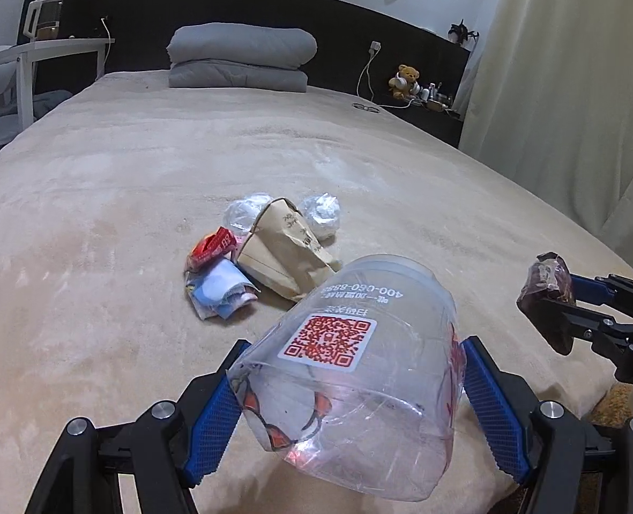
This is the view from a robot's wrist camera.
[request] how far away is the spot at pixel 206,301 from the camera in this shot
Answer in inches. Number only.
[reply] 9.5
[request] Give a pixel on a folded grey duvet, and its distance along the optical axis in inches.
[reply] 243,59, 49.2 inches
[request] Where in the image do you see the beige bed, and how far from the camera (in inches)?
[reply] 144,171, 16.1 inches
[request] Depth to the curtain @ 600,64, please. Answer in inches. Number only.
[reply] 36.2
